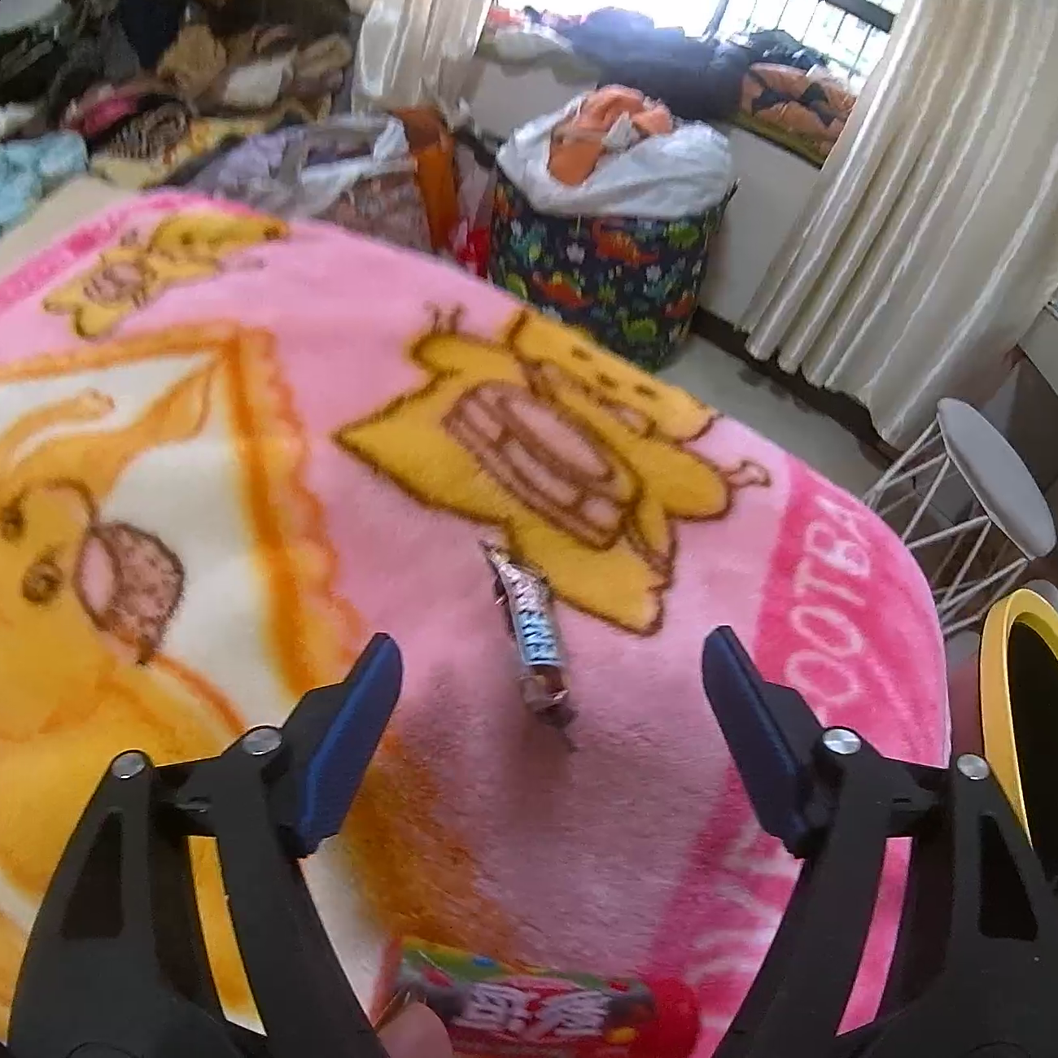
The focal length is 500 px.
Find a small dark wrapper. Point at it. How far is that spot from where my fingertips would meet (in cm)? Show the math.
Where the fingertips would meet: at (545, 650), depth ~ 13.1 cm
Small dark wrapper: at (521, 589), depth ~ 17.0 cm
Forward = object depth - fingertip depth = 17.0 - 13.1 = 3.9 cm
Right of the fingertips ~ -0.8 cm
Down from the fingertips ~ -1.1 cm
Straight-line distance = sqrt(forward**2 + right**2 + down**2) = sqrt(3.9**2 + (-0.8)**2 + (-1.1)**2) = 4.1 cm
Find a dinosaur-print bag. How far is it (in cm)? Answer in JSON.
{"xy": [625, 281], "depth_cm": 94.8}
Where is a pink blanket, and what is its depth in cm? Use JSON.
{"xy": [209, 449], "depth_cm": 17.9}
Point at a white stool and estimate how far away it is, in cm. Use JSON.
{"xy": [959, 442], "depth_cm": 61.5}
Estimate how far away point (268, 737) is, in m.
0.07
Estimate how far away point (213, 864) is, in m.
0.10
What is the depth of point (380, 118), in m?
0.94
